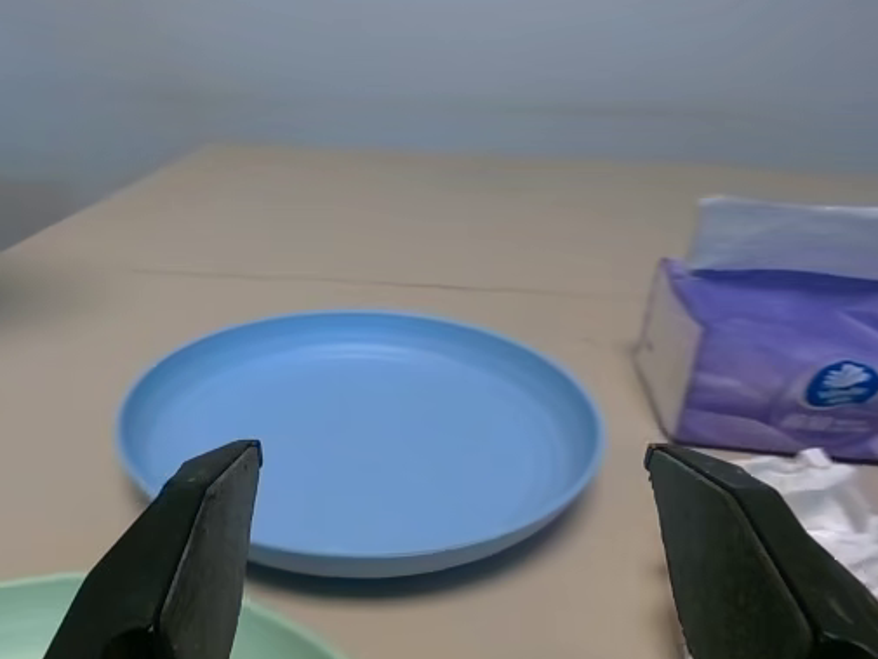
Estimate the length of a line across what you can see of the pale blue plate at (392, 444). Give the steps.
True span ≈ 17.7 cm
Edges: (120, 444), (602, 444)
Apparent span = 602 - 120 = 482 px
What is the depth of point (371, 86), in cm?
122.2
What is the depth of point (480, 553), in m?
0.216
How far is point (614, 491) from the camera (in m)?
0.272
